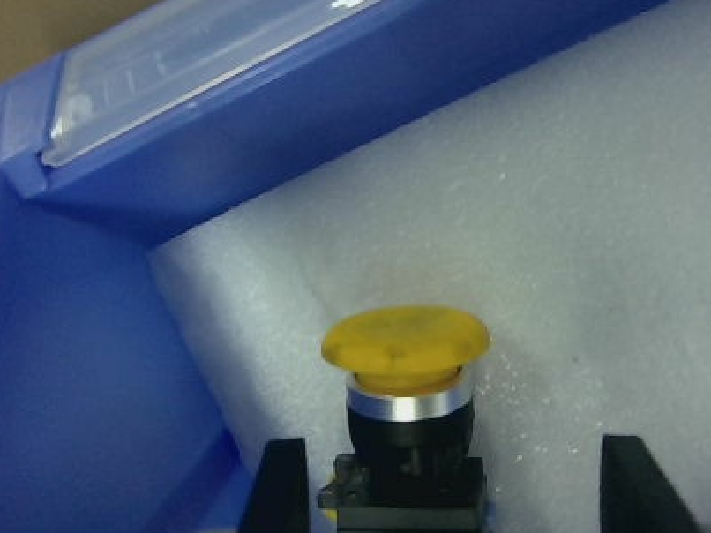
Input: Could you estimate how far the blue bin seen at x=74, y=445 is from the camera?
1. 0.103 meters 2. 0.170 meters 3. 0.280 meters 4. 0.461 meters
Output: 2
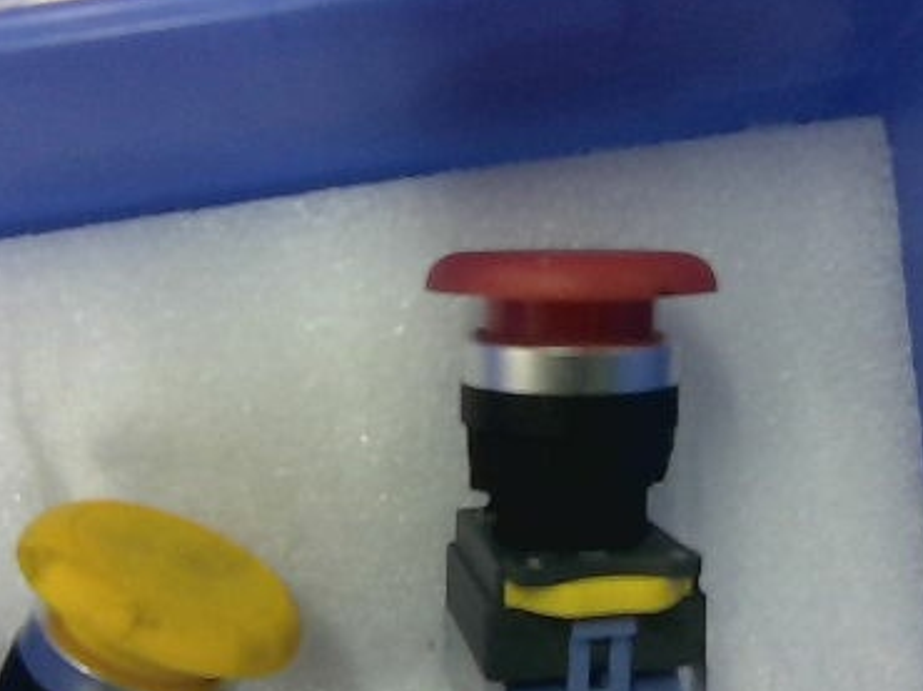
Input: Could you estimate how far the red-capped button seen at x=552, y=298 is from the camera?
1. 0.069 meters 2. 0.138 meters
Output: 2
